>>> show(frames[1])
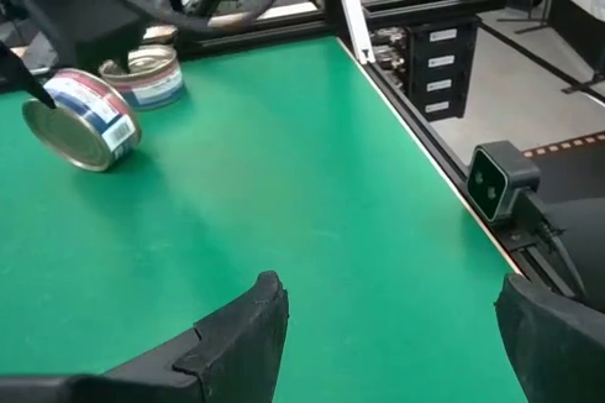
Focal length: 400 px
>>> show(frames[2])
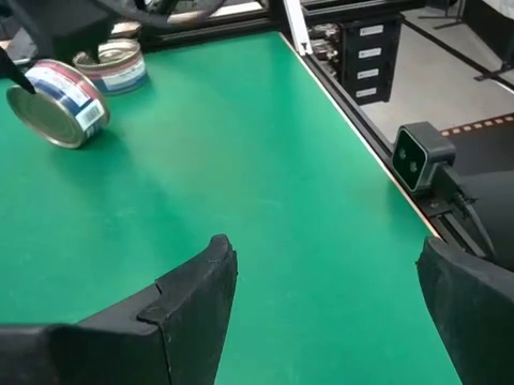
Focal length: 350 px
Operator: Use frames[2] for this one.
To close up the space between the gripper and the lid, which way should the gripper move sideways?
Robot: left
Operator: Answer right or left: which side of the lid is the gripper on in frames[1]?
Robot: right
